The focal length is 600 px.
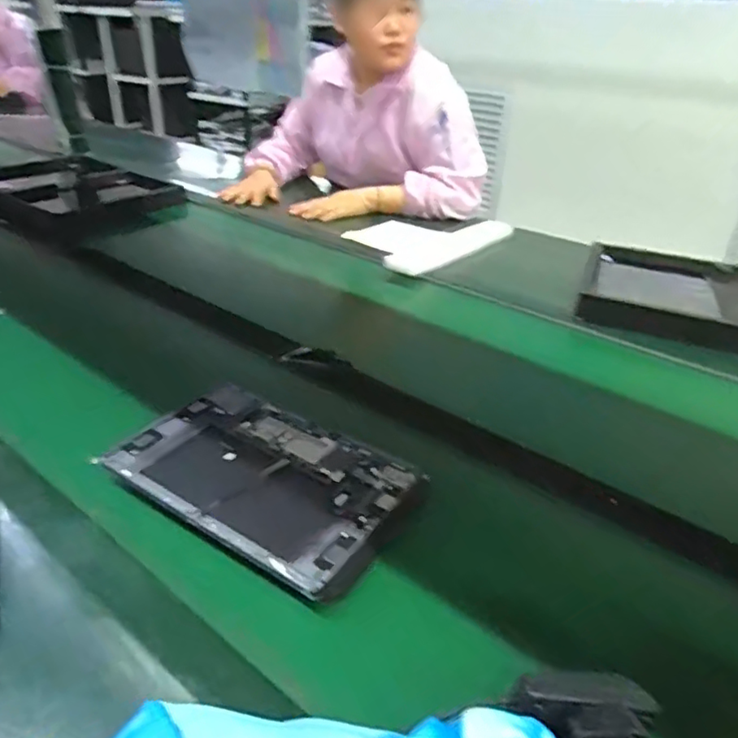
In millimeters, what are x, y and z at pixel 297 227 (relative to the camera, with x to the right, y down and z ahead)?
(-149, -293, 1245)

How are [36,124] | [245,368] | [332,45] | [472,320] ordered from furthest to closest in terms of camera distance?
[36,124] > [332,45] > [472,320] > [245,368]

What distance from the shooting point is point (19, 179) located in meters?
1.447

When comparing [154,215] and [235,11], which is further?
[154,215]

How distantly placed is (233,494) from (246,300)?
93.2 cm

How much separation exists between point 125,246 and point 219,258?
19.3 cm

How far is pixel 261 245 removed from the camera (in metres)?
1.277

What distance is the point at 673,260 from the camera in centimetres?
114.3

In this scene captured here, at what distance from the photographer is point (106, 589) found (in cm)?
45.9

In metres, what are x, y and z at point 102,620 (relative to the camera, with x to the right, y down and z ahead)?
(-0.195, 0.184, 0.438)

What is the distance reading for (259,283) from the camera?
1.369 metres

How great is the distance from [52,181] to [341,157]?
2.305 ft

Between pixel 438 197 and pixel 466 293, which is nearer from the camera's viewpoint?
pixel 466 293

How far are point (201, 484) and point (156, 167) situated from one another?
154.4 centimetres

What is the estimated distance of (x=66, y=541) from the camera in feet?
1.634

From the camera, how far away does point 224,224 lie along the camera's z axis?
4.249 feet

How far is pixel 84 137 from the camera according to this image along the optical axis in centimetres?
168.7

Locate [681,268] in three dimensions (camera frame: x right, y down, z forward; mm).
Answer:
(578, -186, 1110)

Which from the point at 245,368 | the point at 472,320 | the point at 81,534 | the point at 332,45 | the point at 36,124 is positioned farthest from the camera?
the point at 36,124

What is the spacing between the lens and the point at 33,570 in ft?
1.532

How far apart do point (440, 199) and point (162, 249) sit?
0.612 m

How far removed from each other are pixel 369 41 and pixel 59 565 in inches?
47.75

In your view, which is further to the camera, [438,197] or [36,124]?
[36,124]
